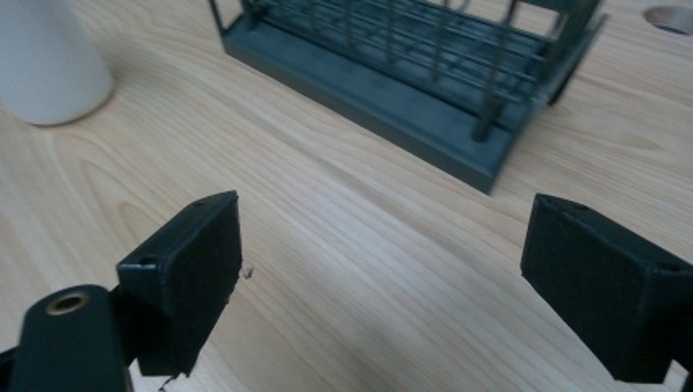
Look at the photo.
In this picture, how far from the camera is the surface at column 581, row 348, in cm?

14

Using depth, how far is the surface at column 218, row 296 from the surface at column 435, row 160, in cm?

15

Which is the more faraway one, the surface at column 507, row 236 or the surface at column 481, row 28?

surface at column 481, row 28

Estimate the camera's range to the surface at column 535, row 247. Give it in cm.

9

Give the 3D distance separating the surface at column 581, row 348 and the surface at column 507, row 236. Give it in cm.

5

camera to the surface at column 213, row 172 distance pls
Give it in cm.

21

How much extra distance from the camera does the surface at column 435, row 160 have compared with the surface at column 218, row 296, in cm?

12

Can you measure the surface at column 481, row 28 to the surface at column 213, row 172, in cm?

18

